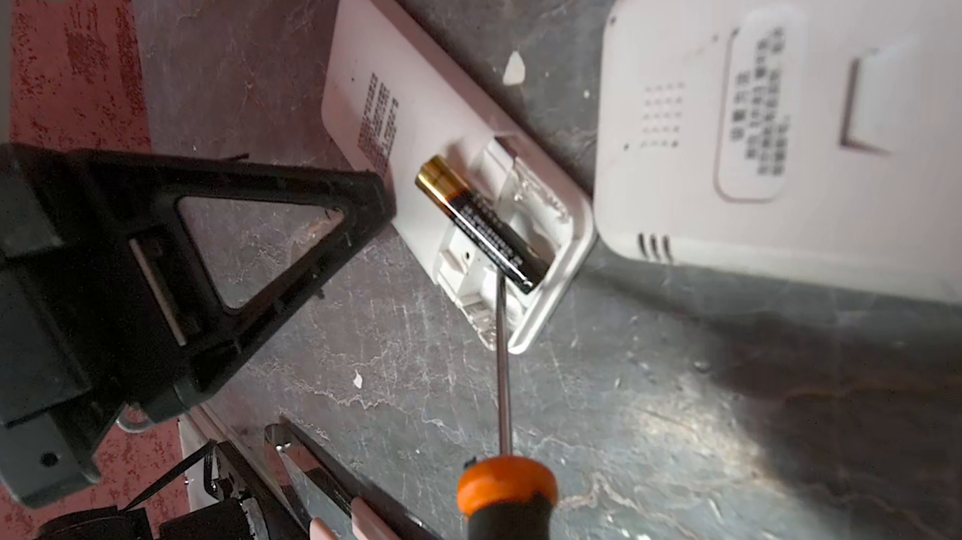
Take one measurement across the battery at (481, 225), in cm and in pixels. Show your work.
Physical span ≈ 4.5 cm
Opposite edges: (422, 165), (539, 283)
Apparent span = √((539 − 422)² + (283 − 165)²) = 166 px
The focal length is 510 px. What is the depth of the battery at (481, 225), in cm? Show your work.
Distance = focal length × physical span ÷ apparent span = 510 × 4.5 ÷ 166 = 13.8 cm
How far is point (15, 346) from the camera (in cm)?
9.9
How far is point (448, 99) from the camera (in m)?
0.146
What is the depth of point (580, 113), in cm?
13.2
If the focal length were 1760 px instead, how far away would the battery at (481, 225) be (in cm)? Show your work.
Distance = focal length × physical span ÷ apparent span = 1760 × 4.5 ÷ 166 = 47.7 cm
